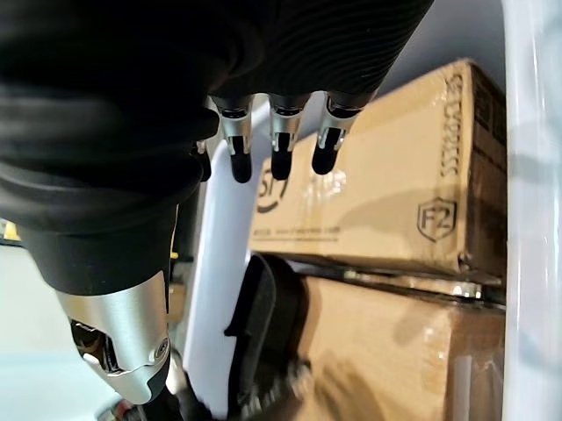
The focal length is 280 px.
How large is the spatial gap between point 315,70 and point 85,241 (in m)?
0.07

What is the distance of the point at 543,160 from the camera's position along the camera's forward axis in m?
0.13

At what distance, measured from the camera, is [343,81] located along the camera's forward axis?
3.23 inches

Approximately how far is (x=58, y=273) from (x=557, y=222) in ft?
0.60

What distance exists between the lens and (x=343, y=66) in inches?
2.97

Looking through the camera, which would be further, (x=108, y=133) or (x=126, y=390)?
(x=126, y=390)

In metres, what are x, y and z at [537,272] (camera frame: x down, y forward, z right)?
(0.022, 0.125, 0.123)

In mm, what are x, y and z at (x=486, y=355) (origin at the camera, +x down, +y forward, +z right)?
(96, 201, 159)

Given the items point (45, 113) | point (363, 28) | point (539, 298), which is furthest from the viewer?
point (539, 298)

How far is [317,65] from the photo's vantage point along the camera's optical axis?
74mm

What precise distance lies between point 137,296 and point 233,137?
0.11 m

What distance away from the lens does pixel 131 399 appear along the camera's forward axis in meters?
0.10

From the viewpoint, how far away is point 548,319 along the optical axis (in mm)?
121

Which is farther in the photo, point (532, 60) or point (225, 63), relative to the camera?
point (532, 60)

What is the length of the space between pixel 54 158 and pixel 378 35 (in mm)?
73

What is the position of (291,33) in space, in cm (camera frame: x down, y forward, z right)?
(-4.3, 6.2, 0.5)

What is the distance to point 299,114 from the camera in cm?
13.9

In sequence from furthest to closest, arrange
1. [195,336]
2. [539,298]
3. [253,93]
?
[195,336] → [539,298] → [253,93]

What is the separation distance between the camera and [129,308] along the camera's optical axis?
0.07 m

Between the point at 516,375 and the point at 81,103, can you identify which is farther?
the point at 516,375

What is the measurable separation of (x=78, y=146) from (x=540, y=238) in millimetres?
176

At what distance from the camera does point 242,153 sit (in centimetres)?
16.8
